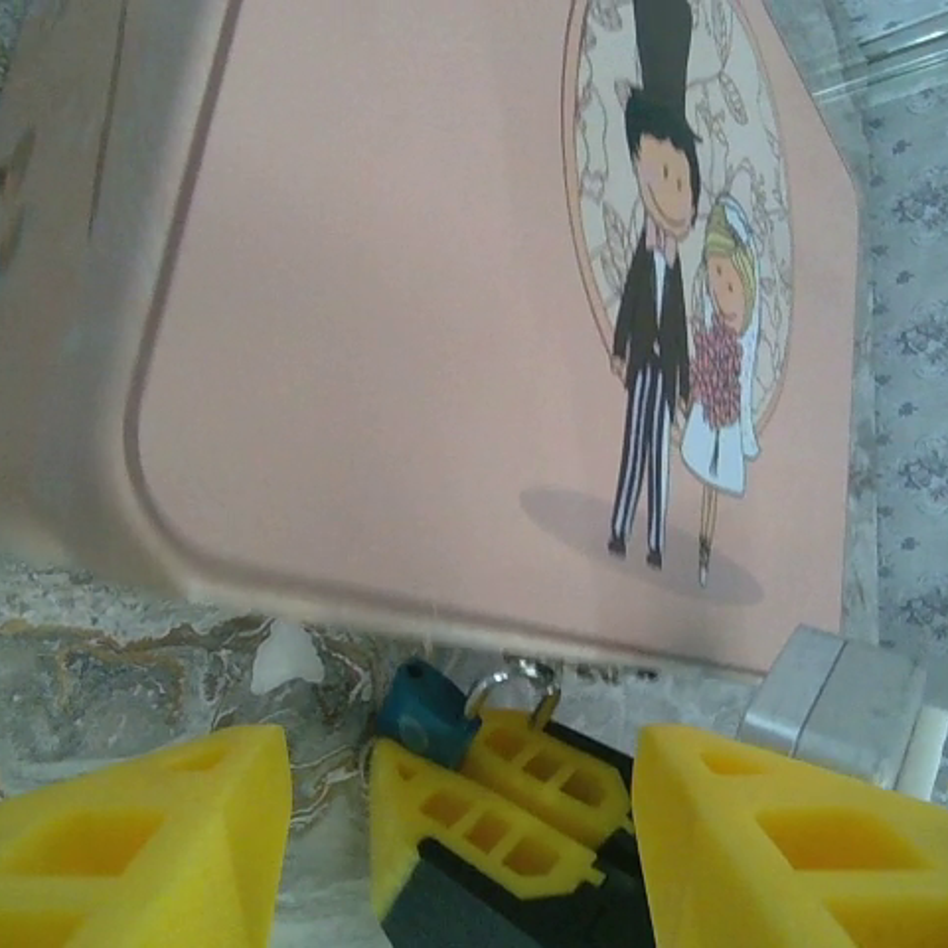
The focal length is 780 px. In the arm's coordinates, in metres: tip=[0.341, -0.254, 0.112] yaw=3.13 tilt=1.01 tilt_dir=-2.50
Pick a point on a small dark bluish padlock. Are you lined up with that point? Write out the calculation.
Small dark bluish padlock: pixel (417, 704)
Where the gripper would land, going straight down: (77, 674)
Offset right in the picture: about 0.058 m
Offset up in the picture: about -0.010 m
Picture right, in the arm's axes = (cos(yaw), sin(yaw)) = (cos(3.13), sin(3.13)) = (-1.000, 0.012)
Picture up, in the arm's axes = (-sin(yaw), cos(yaw)) = (-0.012, -1.000)
Move = offset right * picture right + offset up * picture up = 0.058 * (-1.000, 0.012) + (-0.010) * (-0.012, -1.000) = (-0.058, 0.011) m
Goal = tip + move = (0.341, -0.254) + (-0.058, 0.011) = (0.283, -0.243) m
Length of the move = sqrt((-0.058)^2 + 0.011^2) = 0.059 m
Lined up (within 0.02 m)? 0.059 >= 0.02, so no
